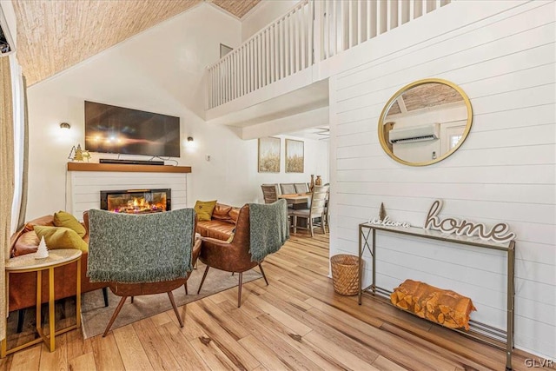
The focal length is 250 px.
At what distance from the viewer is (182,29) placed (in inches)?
201

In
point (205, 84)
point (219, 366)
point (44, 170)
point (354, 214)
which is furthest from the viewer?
point (205, 84)

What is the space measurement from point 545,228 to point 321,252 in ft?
8.68

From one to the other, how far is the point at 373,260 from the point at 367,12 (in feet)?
8.28

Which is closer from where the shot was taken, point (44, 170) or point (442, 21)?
point (442, 21)

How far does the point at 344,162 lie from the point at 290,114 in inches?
87.7

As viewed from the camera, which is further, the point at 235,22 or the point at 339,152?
the point at 235,22

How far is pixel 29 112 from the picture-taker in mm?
3586

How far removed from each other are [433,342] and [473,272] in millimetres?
627

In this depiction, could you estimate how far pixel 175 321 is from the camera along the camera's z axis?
210 cm

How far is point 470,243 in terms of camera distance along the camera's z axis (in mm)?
1741

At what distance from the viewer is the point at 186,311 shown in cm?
225

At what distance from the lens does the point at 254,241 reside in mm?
2344

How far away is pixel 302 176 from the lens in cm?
775

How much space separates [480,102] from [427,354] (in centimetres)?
187

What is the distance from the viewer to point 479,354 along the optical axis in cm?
171

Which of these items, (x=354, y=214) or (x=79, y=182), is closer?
(x=354, y=214)

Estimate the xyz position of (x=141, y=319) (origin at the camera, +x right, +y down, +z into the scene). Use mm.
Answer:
(-1150, 1124, 2119)

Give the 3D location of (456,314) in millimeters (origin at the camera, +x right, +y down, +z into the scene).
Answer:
(1284, 931, 1813)

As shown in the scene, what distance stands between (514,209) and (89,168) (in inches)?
203

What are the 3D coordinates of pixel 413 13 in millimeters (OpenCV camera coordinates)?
(1221, -1555, 2279)

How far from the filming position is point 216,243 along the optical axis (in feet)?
8.02

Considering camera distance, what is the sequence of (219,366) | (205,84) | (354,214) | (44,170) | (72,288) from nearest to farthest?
(219,366)
(72,288)
(354,214)
(44,170)
(205,84)
